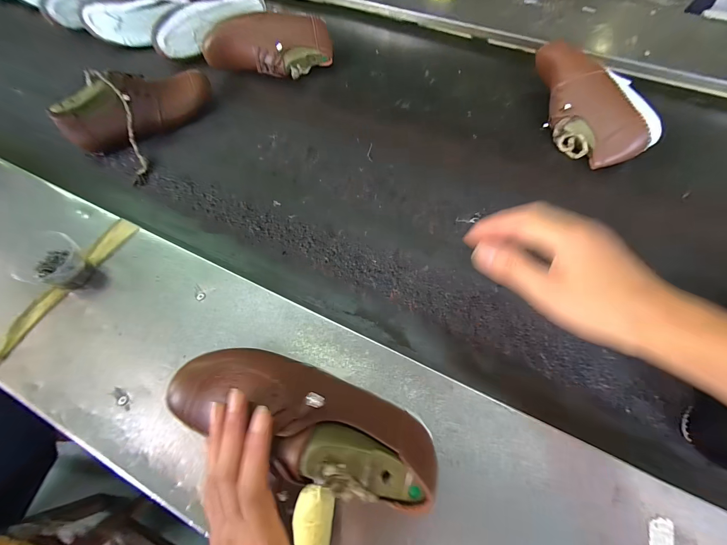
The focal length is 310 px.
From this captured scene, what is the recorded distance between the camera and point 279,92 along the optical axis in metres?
0.59

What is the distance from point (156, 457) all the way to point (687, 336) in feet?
1.49

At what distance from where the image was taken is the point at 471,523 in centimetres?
27.8

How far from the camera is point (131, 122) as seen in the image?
523mm

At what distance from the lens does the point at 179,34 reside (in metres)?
0.62

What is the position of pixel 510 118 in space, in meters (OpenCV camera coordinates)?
(0.267, -0.280, 0.561)

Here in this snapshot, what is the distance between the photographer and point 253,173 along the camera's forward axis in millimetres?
520

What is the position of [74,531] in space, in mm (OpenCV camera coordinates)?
(-513, 460, 548)

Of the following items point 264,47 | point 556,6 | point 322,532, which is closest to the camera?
point 322,532

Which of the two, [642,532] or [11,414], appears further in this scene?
[11,414]

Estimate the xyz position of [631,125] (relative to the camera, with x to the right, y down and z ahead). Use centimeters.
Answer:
(40.5, -22.2, 46.6)

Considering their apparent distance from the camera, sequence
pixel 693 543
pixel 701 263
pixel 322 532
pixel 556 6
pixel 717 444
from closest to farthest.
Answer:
1. pixel 322 532
2. pixel 693 543
3. pixel 717 444
4. pixel 701 263
5. pixel 556 6

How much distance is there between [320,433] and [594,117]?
0.60m

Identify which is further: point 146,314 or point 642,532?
point 146,314

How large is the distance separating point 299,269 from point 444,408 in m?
0.26

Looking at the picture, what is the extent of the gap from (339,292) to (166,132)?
1.457ft

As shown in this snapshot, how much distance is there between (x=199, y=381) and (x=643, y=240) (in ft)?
1.92

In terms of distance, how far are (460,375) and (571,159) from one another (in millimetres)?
416

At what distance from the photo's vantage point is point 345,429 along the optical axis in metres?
0.25

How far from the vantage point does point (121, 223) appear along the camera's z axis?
42.5cm

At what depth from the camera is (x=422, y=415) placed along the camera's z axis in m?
0.32

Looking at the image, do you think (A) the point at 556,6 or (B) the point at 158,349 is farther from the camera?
(A) the point at 556,6

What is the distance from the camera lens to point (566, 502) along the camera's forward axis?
28.3 cm
